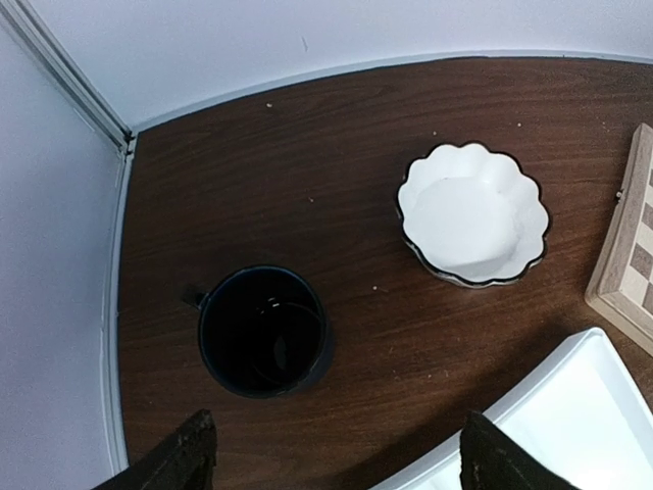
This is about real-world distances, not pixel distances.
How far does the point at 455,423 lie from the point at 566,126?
0.37 metres

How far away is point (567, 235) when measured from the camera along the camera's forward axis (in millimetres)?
297

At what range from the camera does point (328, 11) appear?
0.35 meters

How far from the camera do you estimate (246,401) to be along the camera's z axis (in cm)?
27.8

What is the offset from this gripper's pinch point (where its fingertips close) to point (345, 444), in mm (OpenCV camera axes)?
(7, 104, 163)

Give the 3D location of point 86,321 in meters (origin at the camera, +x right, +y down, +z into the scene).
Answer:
(-0.293, 0.077, 0.326)

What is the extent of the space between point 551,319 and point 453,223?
0.430ft

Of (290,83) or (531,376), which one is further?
(290,83)

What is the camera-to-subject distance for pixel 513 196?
29.7 cm

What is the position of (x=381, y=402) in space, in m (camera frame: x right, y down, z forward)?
(0.038, 0.122, 0.266)

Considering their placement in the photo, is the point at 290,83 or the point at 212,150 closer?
the point at 212,150

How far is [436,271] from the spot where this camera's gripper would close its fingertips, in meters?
0.19

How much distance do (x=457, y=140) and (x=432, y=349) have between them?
0.23 meters

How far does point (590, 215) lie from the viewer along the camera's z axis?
0.988 feet

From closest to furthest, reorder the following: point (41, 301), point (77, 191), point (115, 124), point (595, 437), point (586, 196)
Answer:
point (595, 437) < point (41, 301) < point (586, 196) < point (77, 191) < point (115, 124)

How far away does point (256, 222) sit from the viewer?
1.125 ft

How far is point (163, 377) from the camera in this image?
293mm

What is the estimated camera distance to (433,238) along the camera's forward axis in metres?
0.30

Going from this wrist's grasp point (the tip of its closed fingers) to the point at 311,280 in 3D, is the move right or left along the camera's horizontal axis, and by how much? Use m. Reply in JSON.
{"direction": "left", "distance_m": 0.023}

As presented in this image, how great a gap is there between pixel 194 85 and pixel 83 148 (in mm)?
181

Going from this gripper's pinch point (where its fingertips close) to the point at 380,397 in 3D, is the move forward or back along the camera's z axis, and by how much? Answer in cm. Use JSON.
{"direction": "forward", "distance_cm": 17.5}

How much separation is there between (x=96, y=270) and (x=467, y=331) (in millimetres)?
431

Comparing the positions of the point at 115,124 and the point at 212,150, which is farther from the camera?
the point at 115,124

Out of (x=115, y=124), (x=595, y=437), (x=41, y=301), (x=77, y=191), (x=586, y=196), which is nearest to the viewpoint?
(x=595, y=437)

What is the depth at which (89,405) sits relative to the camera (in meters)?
0.29

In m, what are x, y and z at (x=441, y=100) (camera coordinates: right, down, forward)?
(0.129, -0.188, 0.377)

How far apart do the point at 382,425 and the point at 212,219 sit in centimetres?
26.3
